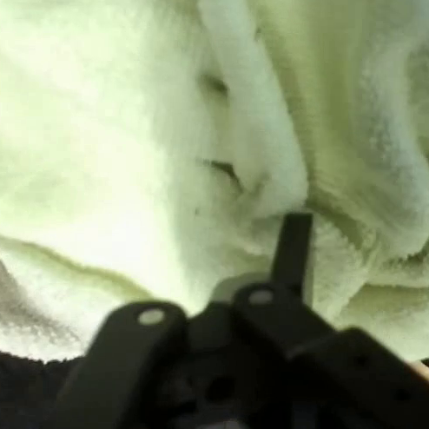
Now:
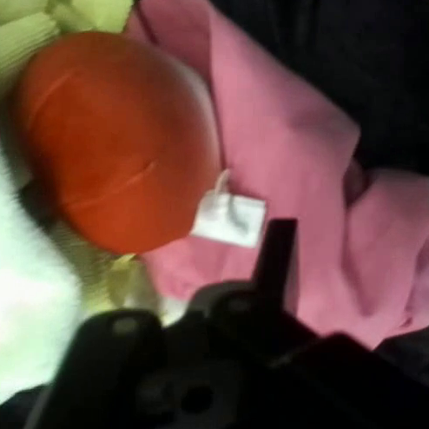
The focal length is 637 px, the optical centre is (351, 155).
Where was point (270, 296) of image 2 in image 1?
on the gripper
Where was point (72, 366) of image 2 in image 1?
on the gripper
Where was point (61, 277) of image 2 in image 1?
out of view
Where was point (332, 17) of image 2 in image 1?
out of view
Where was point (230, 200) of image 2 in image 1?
out of view
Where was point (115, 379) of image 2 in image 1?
on the gripper
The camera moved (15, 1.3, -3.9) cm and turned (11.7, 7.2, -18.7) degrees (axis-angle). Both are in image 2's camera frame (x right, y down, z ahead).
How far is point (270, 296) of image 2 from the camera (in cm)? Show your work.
Match in image 1: it moves with the camera, so can't triangulate
Depth ≈ 12.2 cm
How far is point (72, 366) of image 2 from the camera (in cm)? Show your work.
Match in image 1: it moves with the camera, so can't triangulate
Depth ≈ 9.6 cm
